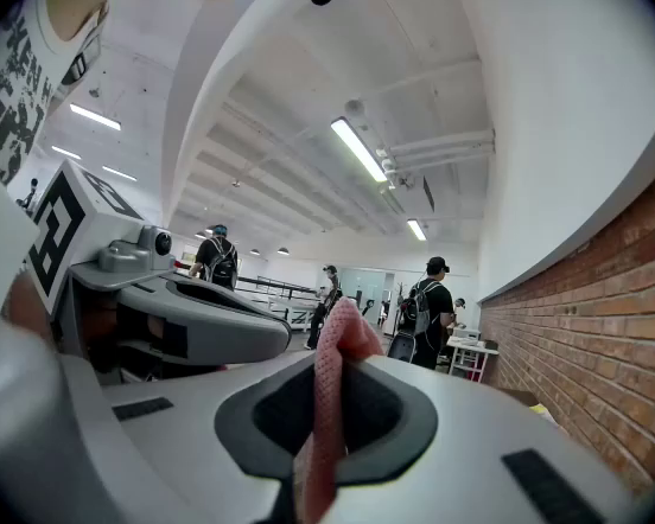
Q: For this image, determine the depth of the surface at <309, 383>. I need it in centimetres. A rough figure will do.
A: 8
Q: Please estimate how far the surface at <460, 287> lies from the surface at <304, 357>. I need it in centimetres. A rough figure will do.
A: 551
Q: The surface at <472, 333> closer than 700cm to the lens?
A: yes
